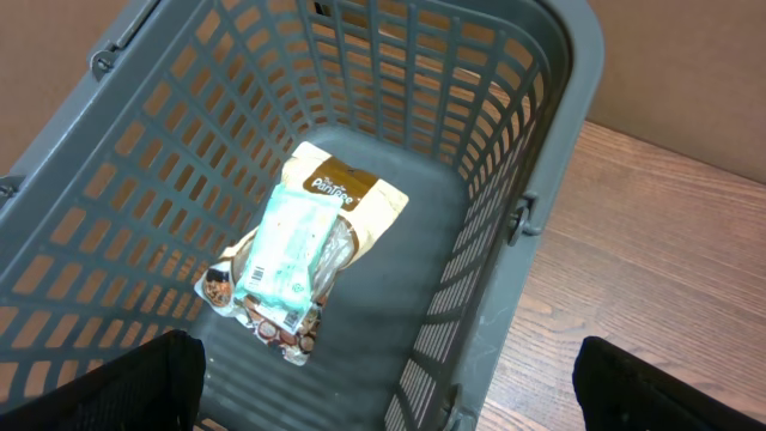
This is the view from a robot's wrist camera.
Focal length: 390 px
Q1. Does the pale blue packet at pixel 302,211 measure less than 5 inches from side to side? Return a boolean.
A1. True

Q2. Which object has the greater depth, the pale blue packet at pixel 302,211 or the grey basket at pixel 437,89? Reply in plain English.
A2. Of the pale blue packet at pixel 302,211 and the grey basket at pixel 437,89, the camera is farther from the pale blue packet.

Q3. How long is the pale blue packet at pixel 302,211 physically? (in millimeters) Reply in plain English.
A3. End to end, the pale blue packet at pixel 302,211 spans about 140 millimeters.

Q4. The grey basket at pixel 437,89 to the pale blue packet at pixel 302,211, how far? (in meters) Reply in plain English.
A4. distance from the grey basket at pixel 437,89 to the pale blue packet at pixel 302,211 is roughly 0.19 meters

